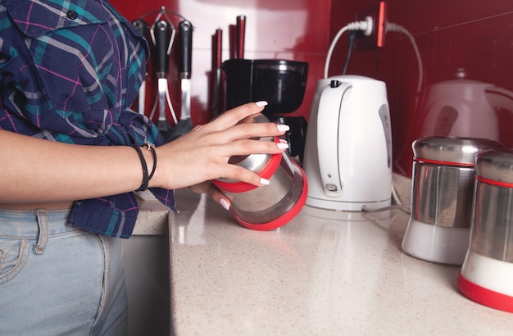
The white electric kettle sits 1.29m from the camera.
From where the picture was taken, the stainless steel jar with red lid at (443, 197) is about 1.03m away.
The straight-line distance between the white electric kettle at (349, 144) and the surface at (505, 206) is 0.40m.
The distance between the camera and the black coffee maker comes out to 1.49m.
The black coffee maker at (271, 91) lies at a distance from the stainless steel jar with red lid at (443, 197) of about 0.54m.
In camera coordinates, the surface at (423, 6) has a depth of 1.34m.
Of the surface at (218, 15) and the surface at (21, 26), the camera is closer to the surface at (21, 26).
